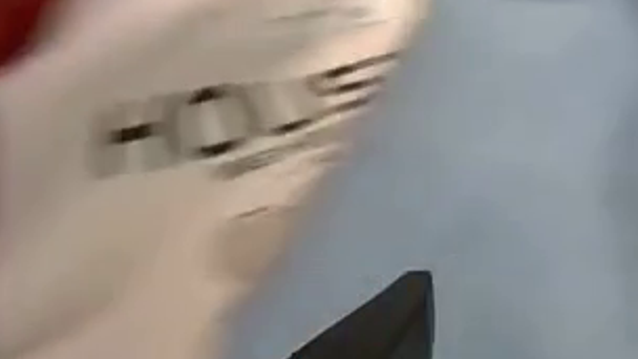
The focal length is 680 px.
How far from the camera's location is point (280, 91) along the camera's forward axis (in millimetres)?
283

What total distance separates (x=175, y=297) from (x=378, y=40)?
0.130 m

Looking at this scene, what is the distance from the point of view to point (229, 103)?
282 mm

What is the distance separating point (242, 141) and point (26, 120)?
2.78 inches

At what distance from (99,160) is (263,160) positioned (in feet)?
0.188

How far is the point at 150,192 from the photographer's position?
26.4cm

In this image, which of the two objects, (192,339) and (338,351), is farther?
(192,339)

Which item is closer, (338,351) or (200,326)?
(338,351)

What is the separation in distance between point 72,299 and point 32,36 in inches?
3.55

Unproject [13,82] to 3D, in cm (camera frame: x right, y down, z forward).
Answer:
(-9.6, -3.1, 24.3)

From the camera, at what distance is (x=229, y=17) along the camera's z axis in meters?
0.264

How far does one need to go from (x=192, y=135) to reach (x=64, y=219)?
0.053 metres

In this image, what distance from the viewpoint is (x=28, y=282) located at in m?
0.248

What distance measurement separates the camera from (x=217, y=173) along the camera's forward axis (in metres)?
0.266

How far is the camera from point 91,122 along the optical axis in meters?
0.259

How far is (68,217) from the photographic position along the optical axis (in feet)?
0.849

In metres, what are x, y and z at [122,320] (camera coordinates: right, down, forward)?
(-0.062, 0.046, 0.238)

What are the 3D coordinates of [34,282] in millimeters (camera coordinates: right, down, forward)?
(-92, 34, 248)

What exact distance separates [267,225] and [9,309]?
3.36 inches

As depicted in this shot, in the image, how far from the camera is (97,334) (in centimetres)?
23.6
